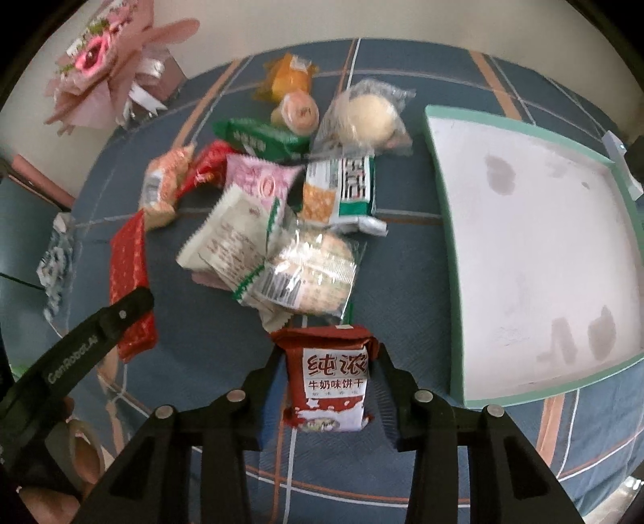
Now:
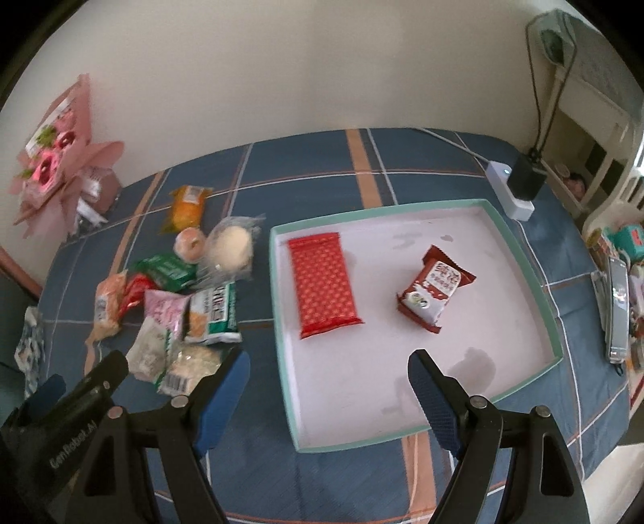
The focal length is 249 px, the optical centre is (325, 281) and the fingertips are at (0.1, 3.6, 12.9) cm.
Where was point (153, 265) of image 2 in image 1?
[242, 127]
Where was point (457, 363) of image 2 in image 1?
[596, 319]
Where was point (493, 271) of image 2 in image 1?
[617, 234]
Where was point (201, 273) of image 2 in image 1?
[323, 140]
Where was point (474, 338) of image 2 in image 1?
[606, 297]
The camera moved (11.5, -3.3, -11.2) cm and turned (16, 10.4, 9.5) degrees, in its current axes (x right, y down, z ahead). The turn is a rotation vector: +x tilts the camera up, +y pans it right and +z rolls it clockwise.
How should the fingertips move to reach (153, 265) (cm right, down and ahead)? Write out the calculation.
Same point in image 1: (242, 127)
Lens distortion: too large to triangulate
Estimated depth ≈ 26.0 cm
Right of the camera ≈ -21.9 cm
Down from the camera ≈ -2.0 cm
From the fingertips = (right, down, depth) − fingertips = (-21.9, -2.0, 26.0) − (0.1, 3.6, 12.9) = (-22.0, -5.6, 13.1) cm
Would the fingertips close on that exact spot? no
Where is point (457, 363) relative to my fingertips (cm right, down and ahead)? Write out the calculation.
Same point in image 1: (596, 319)
Lens distortion: too large to triangulate
Estimated depth ≈ 21.6 cm
Right of the camera ≈ 13.4 cm
Down from the camera ≈ 8.2 cm
From the fingertips = (right, down, depth) − fingertips = (13.4, 8.2, 21.6) − (0.1, 3.6, 12.9) = (13.3, 4.6, 8.7) cm
Would the fingertips close on that exact spot? no
